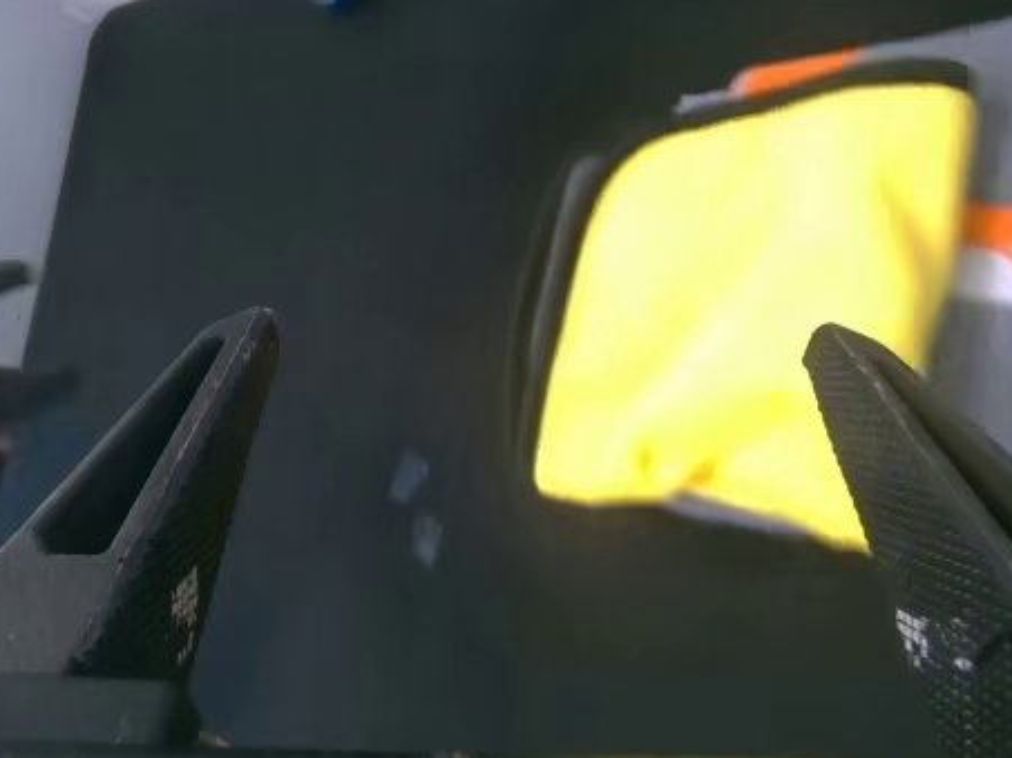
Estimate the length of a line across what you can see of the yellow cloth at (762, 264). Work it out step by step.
Actual span ≈ 14.4 cm
Edge pixels: (715, 499), (795, 100)
Span in pixels = √((795 - 715)² + (499 - 100)²) = 407 px
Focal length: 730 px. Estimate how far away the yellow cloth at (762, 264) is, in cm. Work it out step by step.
Distance from the camera = focal length · actual span / span in pixels = 730 · 14.4 / 407 = 25.8 cm
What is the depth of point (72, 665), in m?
0.066
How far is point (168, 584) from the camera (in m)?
0.083
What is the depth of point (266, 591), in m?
0.491
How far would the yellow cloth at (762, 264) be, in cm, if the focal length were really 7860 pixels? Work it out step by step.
Distance from the camera = focal length · actual span / span in pixels = 7860 · 14.4 / 407 = 278.1 cm
